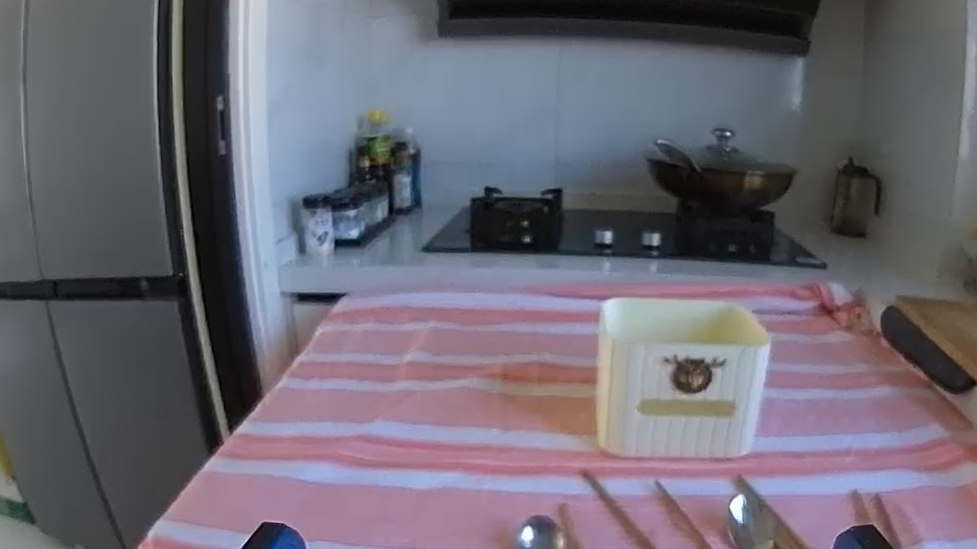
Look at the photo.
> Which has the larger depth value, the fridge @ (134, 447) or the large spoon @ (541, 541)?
The fridge
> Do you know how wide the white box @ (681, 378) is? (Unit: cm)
About 16.1 cm
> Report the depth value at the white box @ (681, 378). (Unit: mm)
About 571 mm
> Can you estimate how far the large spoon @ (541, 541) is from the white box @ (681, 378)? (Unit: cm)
About 20.4 cm
